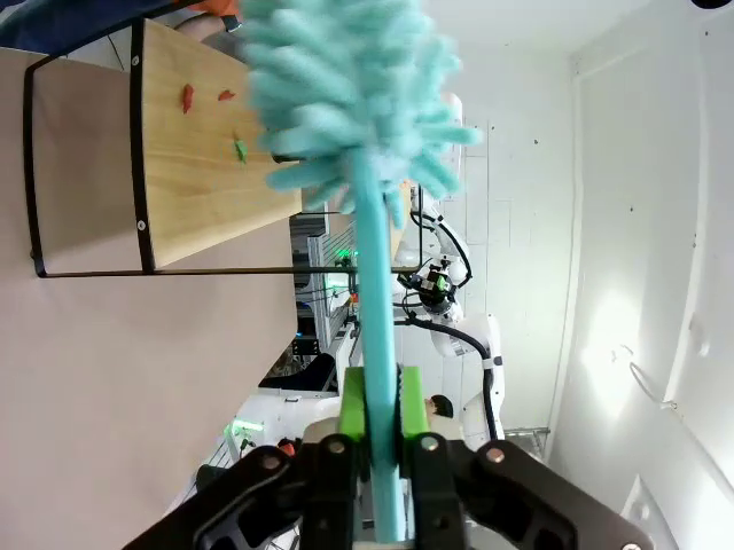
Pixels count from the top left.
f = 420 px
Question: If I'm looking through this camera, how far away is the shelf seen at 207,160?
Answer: 1.2 ft.

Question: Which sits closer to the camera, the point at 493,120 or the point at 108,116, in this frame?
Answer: The point at 108,116 is nearer the lens.

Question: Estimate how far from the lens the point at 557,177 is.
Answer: I'd say 10.8 ft.

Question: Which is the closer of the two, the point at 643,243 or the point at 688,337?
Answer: The point at 688,337, it seems.

